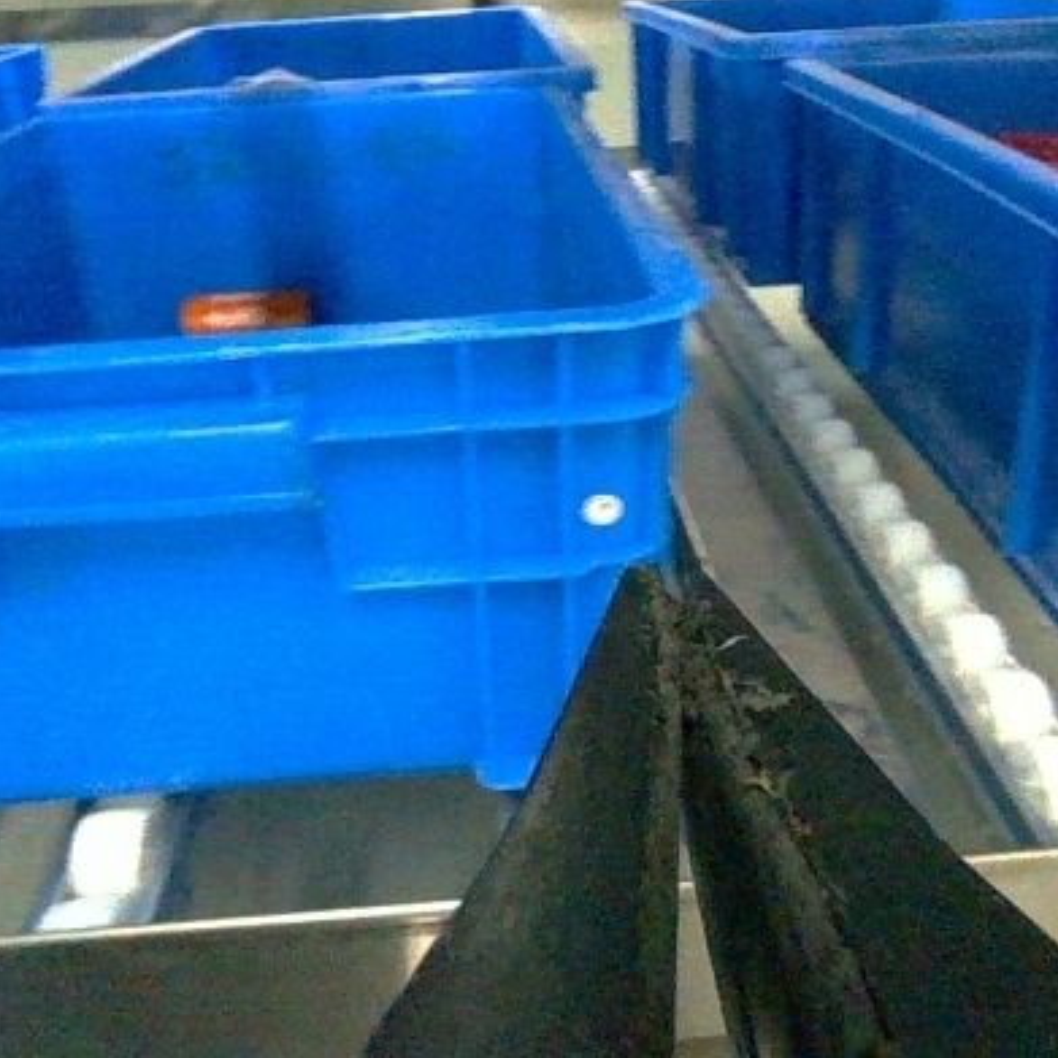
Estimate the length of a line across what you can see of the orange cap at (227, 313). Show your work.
True span ≈ 8.2 cm
Edges: (181, 317), (313, 306)
Span in the image = √((313 − 181)² + (317 − 306)²) = 132 px
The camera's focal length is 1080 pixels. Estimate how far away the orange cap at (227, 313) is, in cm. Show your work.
Depth = focal length × true span / span in the image = 1080 × 8.2 / 132 = 67.1 cm
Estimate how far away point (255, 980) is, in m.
0.297
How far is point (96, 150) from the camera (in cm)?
66.8
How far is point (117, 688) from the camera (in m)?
0.321
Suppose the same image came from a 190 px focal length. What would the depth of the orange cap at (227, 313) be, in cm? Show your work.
Depth = focal length × true span / span in the image = 190 × 8.2 / 132 = 11.8 cm
